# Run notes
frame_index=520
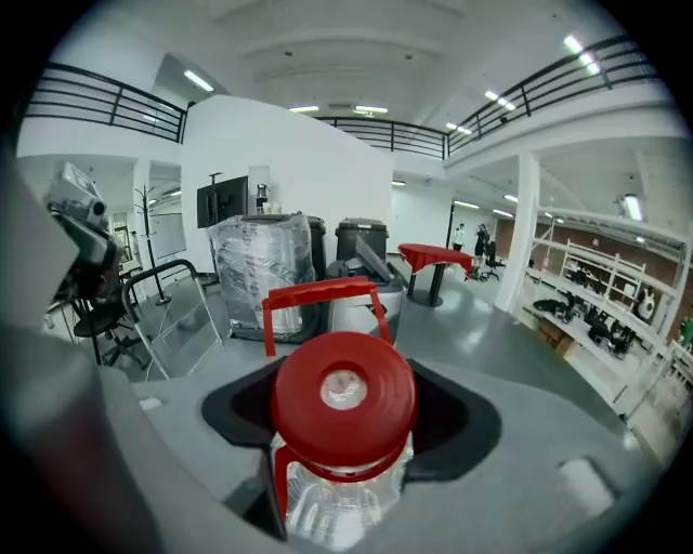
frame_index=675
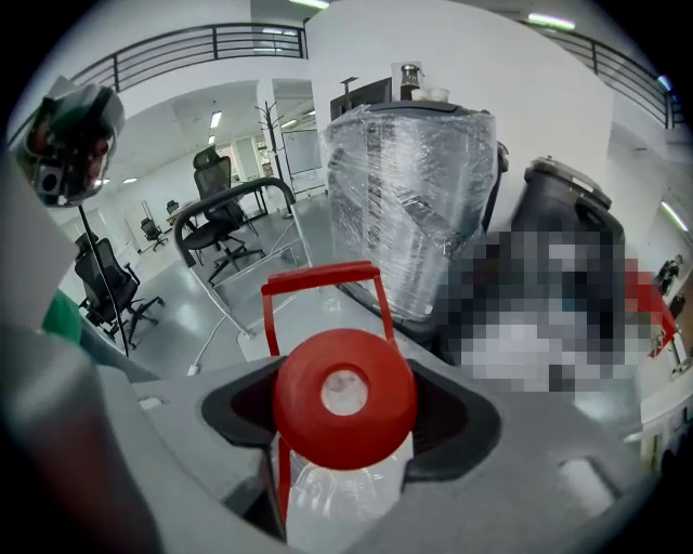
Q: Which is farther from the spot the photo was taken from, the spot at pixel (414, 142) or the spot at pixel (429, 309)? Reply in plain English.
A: That would be the spot at pixel (429, 309).
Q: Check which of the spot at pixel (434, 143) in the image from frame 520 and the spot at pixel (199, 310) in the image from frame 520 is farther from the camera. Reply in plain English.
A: Looks like the spot at pixel (434, 143) in the image from frame 520.
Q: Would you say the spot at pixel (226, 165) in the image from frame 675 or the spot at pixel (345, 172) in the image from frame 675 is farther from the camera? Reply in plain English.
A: The spot at pixel (226, 165) in the image from frame 675 is further.
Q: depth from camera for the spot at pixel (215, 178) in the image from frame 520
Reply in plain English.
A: Maybe 2.09 m.
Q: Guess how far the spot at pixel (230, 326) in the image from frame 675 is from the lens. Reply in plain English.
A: 1.09 m or so.
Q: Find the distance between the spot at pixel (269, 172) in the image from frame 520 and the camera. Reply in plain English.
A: Roughly 1.81 m from the viewpoint.
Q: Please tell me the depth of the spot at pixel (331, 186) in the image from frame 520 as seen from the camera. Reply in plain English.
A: It's roughly 2.23 m from the lens.
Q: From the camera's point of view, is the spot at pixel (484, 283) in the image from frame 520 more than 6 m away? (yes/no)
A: no
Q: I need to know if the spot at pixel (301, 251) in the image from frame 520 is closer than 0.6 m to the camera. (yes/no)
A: no
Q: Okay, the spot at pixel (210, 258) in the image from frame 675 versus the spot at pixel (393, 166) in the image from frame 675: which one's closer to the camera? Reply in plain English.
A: The closer one is the spot at pixel (393, 166) in the image from frame 675.
